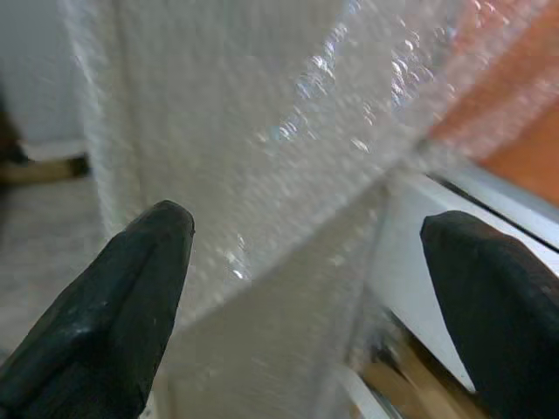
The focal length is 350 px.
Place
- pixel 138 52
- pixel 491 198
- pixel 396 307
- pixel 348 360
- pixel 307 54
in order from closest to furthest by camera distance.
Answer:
pixel 138 52 → pixel 307 54 → pixel 491 198 → pixel 396 307 → pixel 348 360

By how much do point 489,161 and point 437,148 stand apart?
41 millimetres

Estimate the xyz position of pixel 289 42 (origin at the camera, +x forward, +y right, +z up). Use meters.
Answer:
(0.210, 0.006, 0.097)

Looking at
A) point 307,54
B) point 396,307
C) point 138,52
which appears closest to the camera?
point 138,52

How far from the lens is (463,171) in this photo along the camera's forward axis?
0.30 m

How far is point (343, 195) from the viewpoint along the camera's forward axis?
0.751 feet

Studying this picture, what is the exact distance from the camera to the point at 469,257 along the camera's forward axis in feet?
0.26

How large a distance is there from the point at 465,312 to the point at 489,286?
1.3cm

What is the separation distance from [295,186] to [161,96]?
100 millimetres

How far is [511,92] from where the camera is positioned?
0.22 m

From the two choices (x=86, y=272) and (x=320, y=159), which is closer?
(x=86, y=272)

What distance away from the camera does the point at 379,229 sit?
0.35 meters

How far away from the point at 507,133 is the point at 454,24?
0.08 meters

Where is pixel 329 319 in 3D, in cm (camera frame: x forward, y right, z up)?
(39.8, 5.6, -12.8)

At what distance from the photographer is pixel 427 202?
0.985 feet

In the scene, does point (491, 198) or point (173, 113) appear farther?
point (491, 198)

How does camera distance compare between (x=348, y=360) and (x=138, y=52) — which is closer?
(x=138, y=52)

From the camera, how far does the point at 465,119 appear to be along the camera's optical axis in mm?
246

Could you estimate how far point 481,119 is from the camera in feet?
0.78

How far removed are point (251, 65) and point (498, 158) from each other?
0.20m

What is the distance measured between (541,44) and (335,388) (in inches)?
16.92

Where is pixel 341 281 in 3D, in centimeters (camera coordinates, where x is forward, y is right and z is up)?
(36.9, 6.4, -7.8)

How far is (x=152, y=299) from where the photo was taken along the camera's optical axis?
70mm
